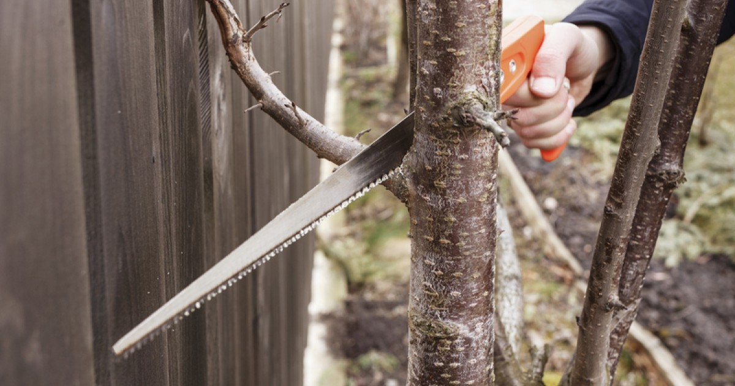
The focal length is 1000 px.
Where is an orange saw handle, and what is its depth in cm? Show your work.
Pixel: (521, 61)
Edges: (517, 19), (546, 161)
Apparent size = sqrt((546 - 517)^2 + (161 - 19)^2) = 145 px
Physical size: about 13.0 cm
Distance = focal length * physical size / apparent size = 1000 * 13.0 / 145 = 89.7 cm
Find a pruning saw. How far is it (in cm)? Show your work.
Pixel: (329, 196)
Edges: (116, 354), (542, 38)
Apparent size = sqrt((542 - 116)^2 + (354 - 38)^2) = 530 px
Physical size: about 38.4 cm
Distance = focal length * physical size / apparent size = 1000 * 38.4 / 530 = 72.5 cm
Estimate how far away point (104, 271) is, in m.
0.626
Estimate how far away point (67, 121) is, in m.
0.578
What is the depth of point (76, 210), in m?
0.587
